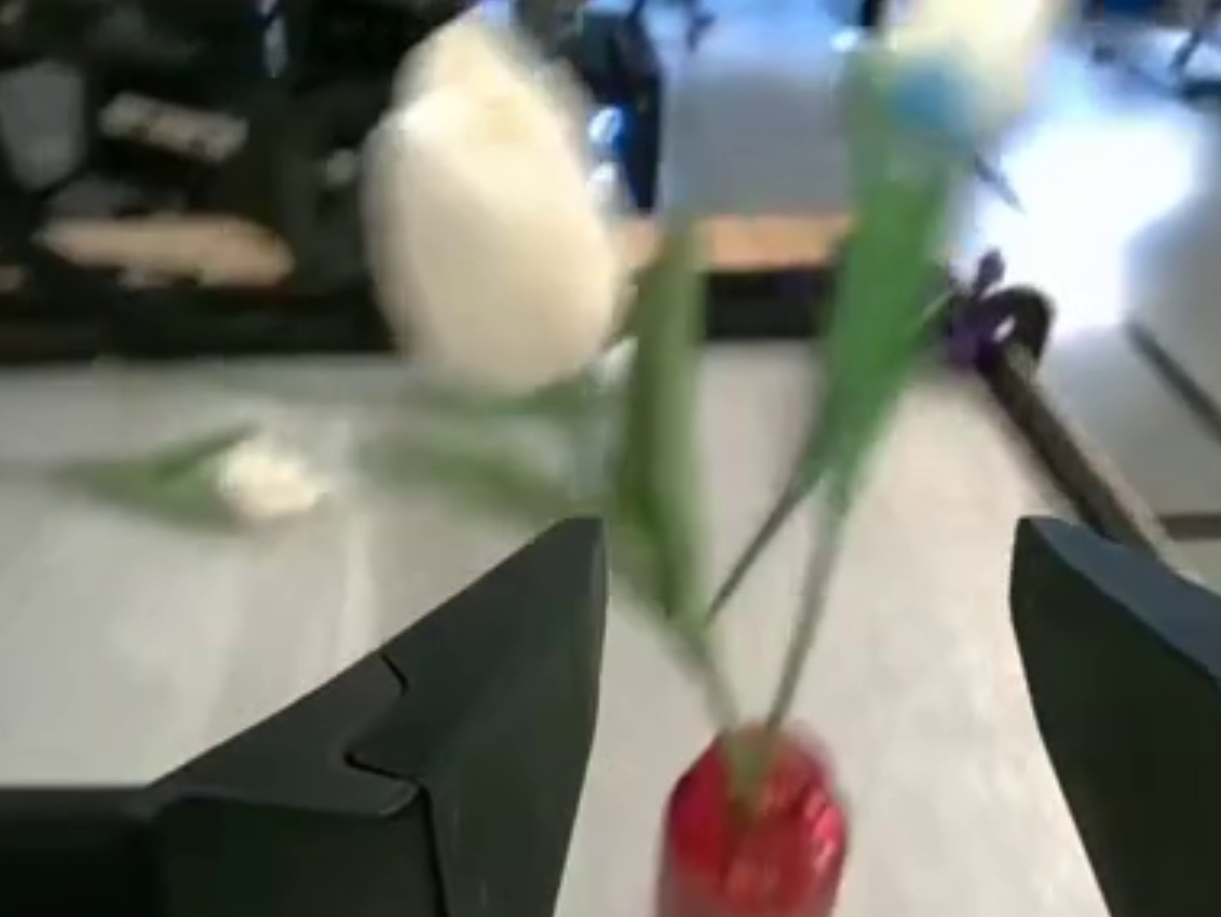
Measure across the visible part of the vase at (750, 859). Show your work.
True span ≈ 4.6 cm
Edge pixels: (663, 850), (840, 869)
Apparent span = sqrt((840 - 663)^2 + (869 - 850)^2) = 178 px
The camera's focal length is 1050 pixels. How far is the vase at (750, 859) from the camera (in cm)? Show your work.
Distance = focal length * true span / apparent span = 1050 * 4.6 / 178 = 27.1 cm
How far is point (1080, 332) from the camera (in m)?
2.327
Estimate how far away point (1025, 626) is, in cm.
10.3
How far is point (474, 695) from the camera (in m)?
0.067
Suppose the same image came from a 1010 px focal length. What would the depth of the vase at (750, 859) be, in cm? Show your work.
Distance = focal length * true span / apparent span = 1010 * 4.6 / 178 = 26.1 cm
